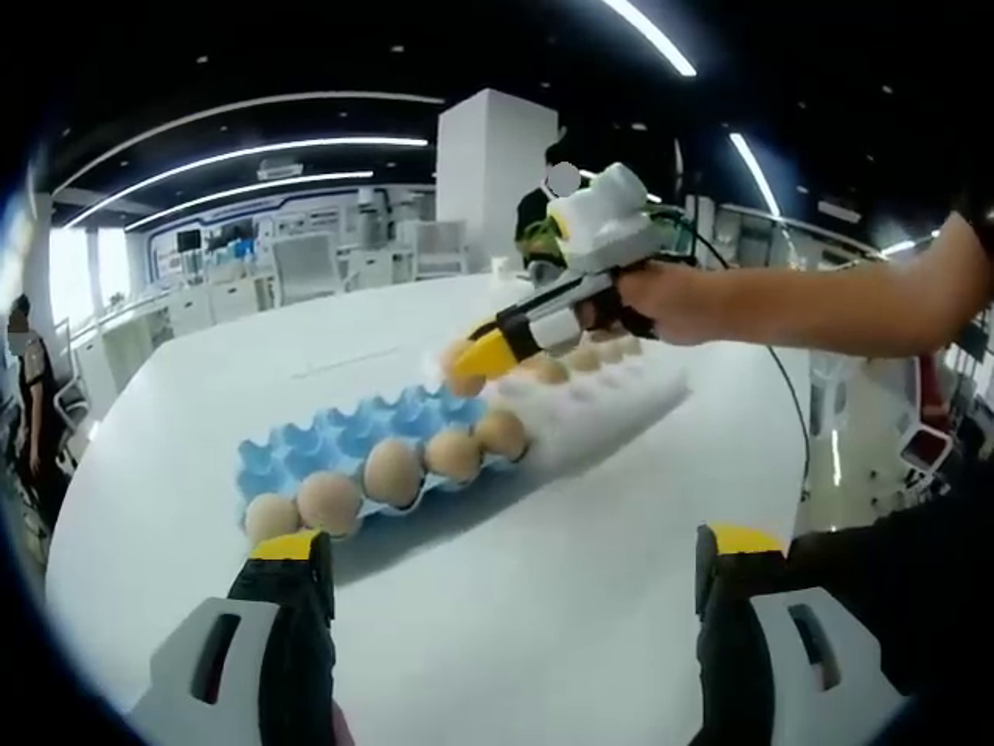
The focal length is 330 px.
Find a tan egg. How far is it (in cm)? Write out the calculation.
Position in the image: (454, 454)
Edges: (427, 444), (481, 463)
Span in pixels = √((481 − 427)² + (463 − 444)²) = 57 px
Physical span ≈ 4.1 cm
Distance = focal length × physical span / span in pixels = 330 × 4.1 / 57 = 23.7 cm
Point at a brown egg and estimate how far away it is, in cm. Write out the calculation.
Position in the image: (499, 431)
Edges: (475, 424), (526, 440)
Span in pixels = √((526 − 475)² + (440 − 424)²) = 53 px
Physical span ≈ 4.1 cm
Distance = focal length × physical span / span in pixels = 330 × 4.1 / 53 = 25.5 cm
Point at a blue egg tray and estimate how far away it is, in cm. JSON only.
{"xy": [336, 442], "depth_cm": 23.9}
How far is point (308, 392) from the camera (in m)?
0.384
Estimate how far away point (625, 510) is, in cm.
23.5
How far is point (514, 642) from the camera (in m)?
0.141
